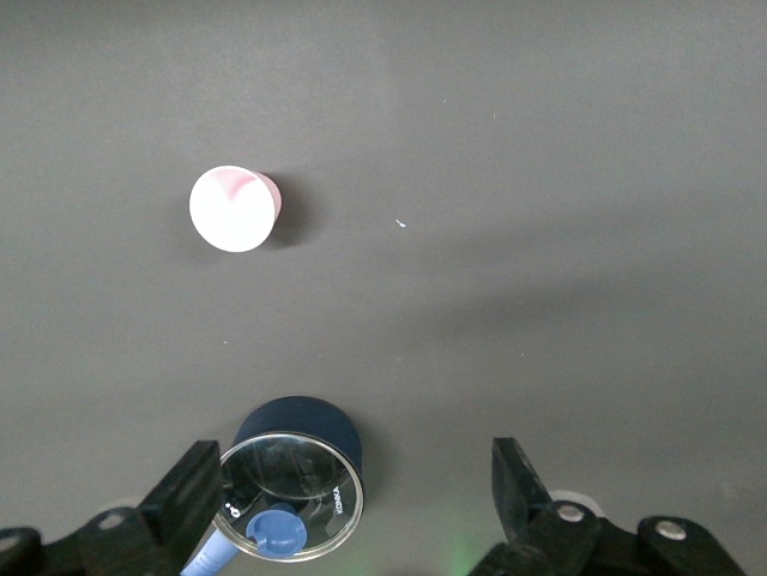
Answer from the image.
**Up or down in the image: which way must the cup move to reach the saucepan?**
down

**Picture the camera frozen in place: which way must the cup move to reach the horizontal centre of the image?**
right

**Is the 4 inches finger gap too small to fit the cup?**
no

